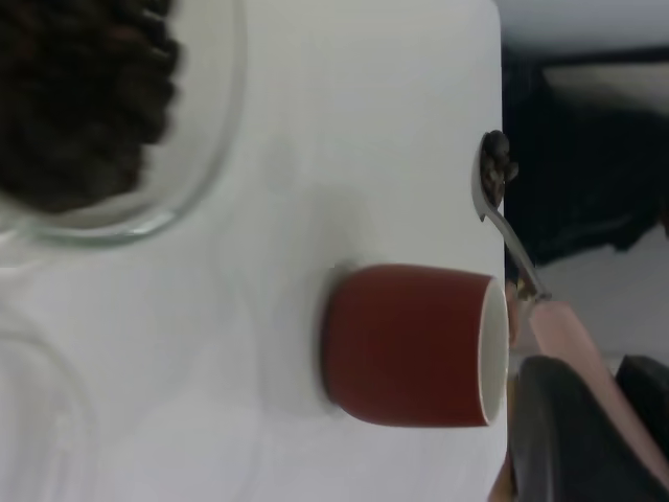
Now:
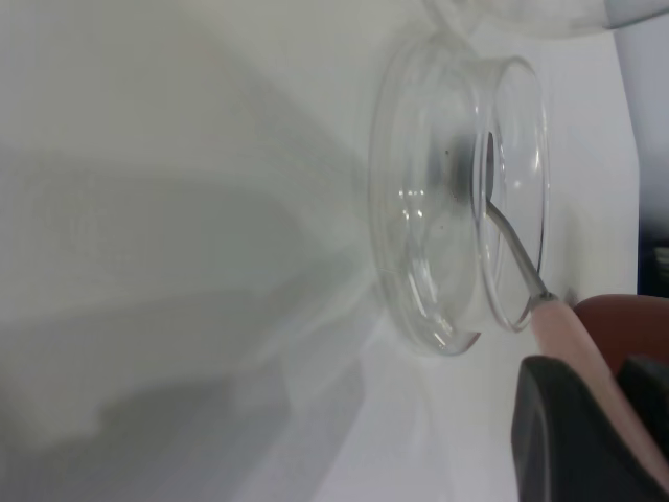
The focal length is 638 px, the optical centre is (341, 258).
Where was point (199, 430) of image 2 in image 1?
out of view
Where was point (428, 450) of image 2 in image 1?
out of view
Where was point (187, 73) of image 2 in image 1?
out of view
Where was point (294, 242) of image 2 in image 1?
out of view
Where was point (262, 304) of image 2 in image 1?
out of view
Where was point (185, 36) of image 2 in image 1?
out of view
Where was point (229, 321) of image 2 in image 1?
out of view
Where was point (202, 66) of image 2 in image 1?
out of view
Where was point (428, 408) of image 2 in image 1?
out of view
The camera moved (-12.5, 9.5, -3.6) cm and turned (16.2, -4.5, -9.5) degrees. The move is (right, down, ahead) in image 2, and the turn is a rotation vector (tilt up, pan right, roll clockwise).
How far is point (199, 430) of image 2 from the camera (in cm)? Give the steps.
Same point in image 1: out of view, so can't triangulate
Estimated depth: about 10.7 cm
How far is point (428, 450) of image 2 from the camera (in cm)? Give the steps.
Same point in image 1: out of view, so can't triangulate
Estimated depth: about 19.5 cm
